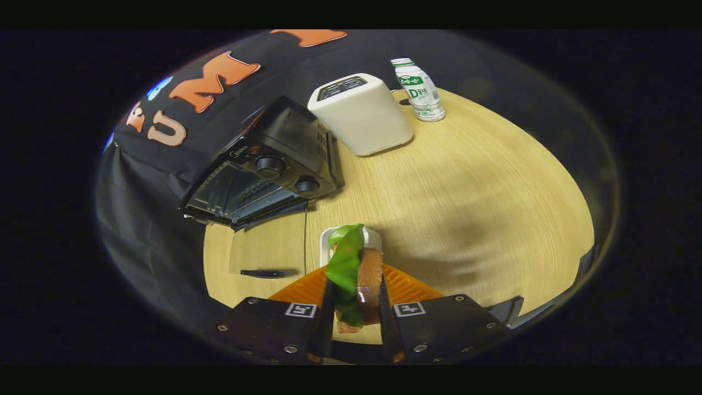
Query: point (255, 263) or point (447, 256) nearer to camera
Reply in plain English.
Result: Should be point (447, 256).
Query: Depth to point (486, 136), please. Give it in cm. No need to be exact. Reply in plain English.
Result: The depth is 22 centimeters.
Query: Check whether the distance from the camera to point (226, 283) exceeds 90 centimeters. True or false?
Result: false
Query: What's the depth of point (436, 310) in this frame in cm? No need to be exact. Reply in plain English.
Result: Maybe 6 centimeters.
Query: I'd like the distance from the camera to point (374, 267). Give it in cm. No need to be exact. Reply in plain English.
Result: It's about 12 centimeters away.
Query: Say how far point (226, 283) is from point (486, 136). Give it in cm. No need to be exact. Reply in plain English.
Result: 73 centimeters
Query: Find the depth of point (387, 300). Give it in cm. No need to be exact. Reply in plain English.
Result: Close to 8 centimeters.
